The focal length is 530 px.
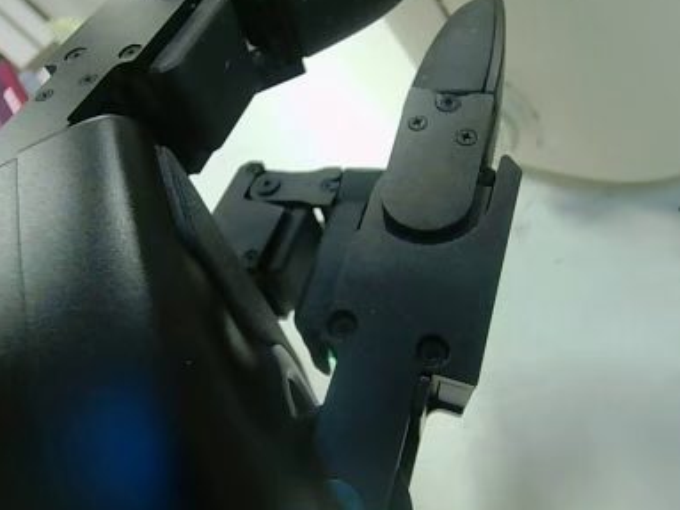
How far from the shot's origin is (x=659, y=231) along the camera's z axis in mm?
151

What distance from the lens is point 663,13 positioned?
0.416 ft

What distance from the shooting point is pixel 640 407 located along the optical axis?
5.01 inches

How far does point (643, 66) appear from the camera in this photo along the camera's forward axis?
13.5 centimetres

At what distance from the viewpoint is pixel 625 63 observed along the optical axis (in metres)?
0.14

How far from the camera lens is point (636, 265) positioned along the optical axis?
149 millimetres

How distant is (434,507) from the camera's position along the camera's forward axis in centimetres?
14.8

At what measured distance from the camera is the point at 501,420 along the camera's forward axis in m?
0.15

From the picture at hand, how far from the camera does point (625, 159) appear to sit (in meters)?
0.15

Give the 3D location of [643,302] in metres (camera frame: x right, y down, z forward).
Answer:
(0.080, 0.013, 0.142)

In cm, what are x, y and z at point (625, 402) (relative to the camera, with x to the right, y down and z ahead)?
(6.9, 3.6, 13.0)

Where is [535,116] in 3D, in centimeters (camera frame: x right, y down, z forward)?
(5.9, -4.2, 16.1)
